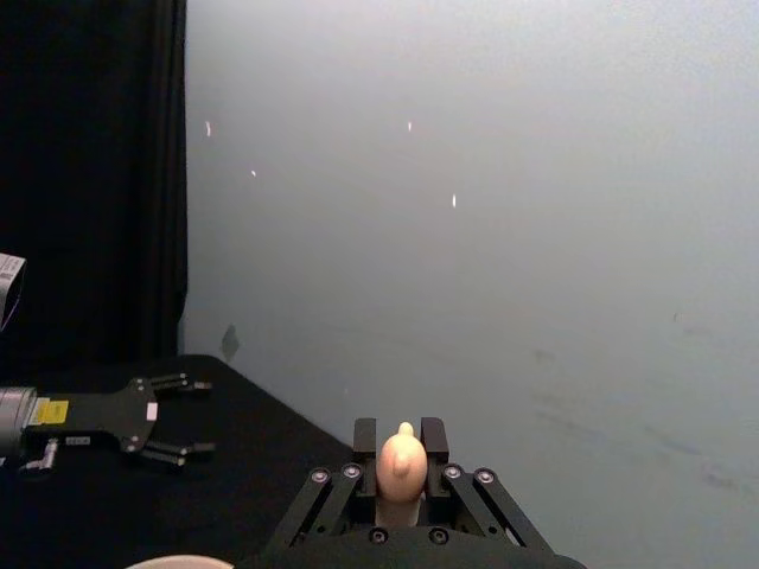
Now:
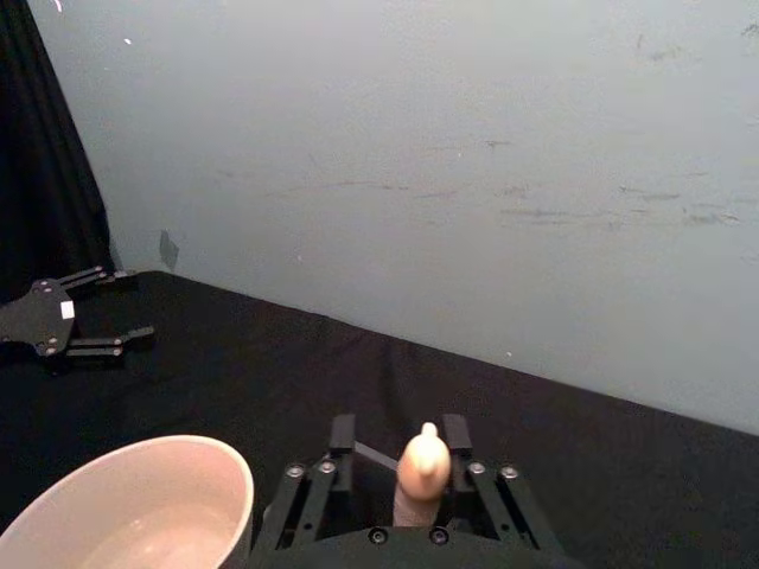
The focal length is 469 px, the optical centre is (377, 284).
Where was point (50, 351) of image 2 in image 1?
[130, 448]
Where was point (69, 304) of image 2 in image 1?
[154, 405]
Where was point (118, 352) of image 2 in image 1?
[181, 462]
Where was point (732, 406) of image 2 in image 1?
out of view
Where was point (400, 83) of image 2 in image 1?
[469, 279]
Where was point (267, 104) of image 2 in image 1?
[353, 257]
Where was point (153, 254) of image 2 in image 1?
[216, 341]
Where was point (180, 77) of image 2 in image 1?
[287, 212]
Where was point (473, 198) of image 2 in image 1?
[513, 392]
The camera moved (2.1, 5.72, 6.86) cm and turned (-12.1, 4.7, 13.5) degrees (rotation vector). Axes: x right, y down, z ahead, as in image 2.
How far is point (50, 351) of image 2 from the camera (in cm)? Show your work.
Match in image 1: (130, 448)
Lens distortion: small
Without the rotation = (130, 448) rotated by (12.1, -4.7, -13.5) degrees = (130, 404)
Shift in x = 130 − 50 = 80 px
Pixels from centre = 130 − 377 = -247 px
Depth = (focal length × move right − pixels from centre × move ahead) ÷ shift = (469 × 2.1 − (-247) × 6.86) ÷ 80 = (984.9 − (-1694.42)) ÷ 80 = 2679.32 ÷ 80 = 33.5 cm
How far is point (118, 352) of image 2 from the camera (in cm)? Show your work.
Match in image 1: (181, 462)
Lens distortion: small
Without the rotation = (181, 462) rotated by (12.1, -4.7, -13.5) degrees = (184, 403)
Shift in x = 184 − 118 = 66 px
Pixels from centre = 184 − 377 = -193 px
Depth = (focal length × move right − pixels from centre × move ahead) ÷ shift = (469 × 2.1 − (-193) × 6.86) ÷ 66 = (984.9 − (-1323.98)) ÷ 66 = 2308.88 ÷ 66 = 35.0 cm
